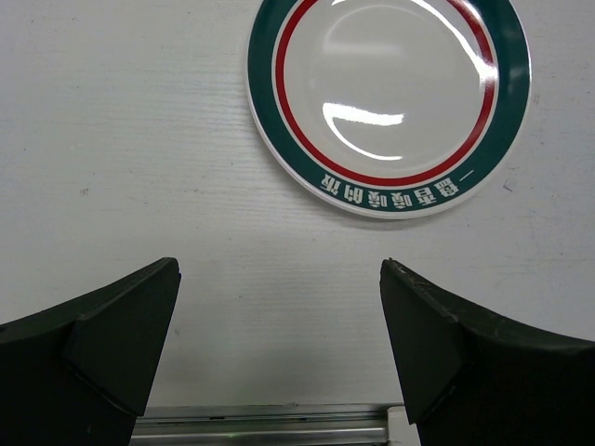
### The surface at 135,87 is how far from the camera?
roughly 226 mm

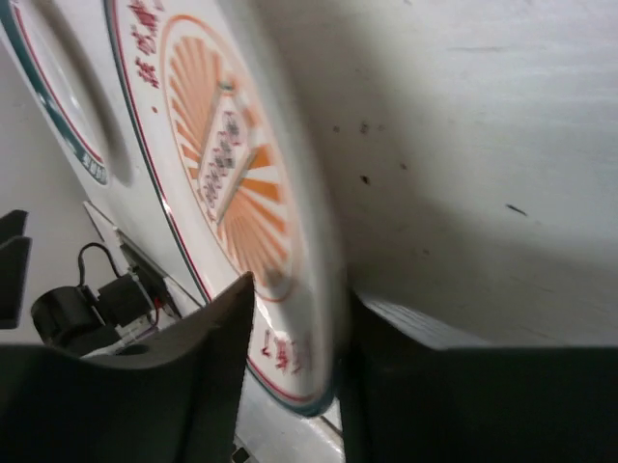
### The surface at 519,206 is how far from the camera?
roughly 76 mm

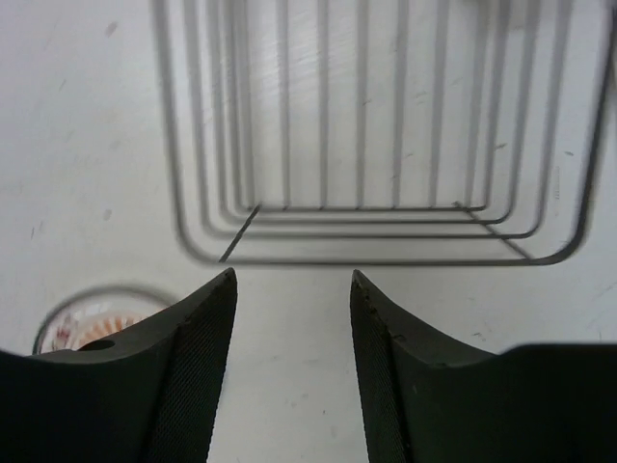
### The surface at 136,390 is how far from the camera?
roughly 62 mm

